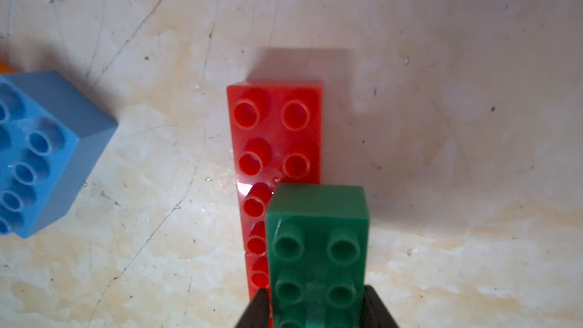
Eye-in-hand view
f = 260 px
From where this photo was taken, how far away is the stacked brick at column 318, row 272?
The stacked brick at column 318, row 272 sits about 8.4 cm away.
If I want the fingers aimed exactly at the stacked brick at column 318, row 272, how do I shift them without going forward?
It needs 0.2 cm to the right and 2.0 cm up.
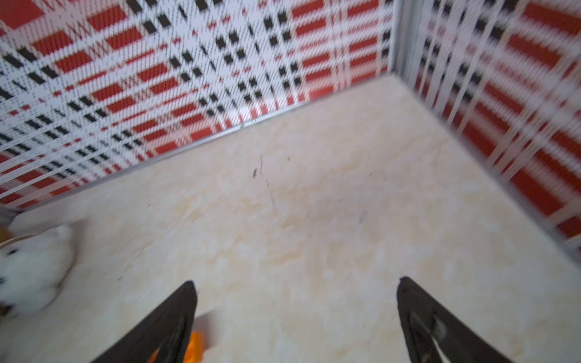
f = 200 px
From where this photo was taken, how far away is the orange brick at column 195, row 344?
The orange brick at column 195, row 344 sits about 28.1 cm away.
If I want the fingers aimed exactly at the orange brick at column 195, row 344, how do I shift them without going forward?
It needs 13.4 cm to the left and 22.8 cm down.
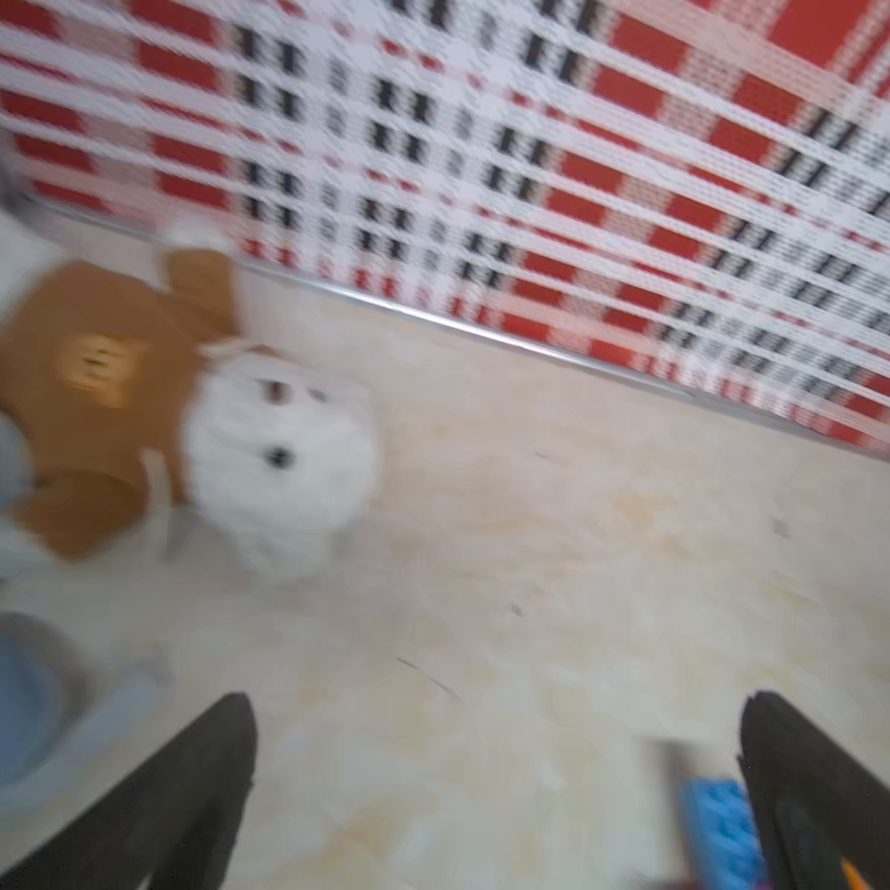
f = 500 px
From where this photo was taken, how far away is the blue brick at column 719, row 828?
The blue brick at column 719, row 828 sits about 27.5 cm away.
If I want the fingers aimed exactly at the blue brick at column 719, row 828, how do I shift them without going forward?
It needs 12.5 cm to the right and 21.5 cm down.
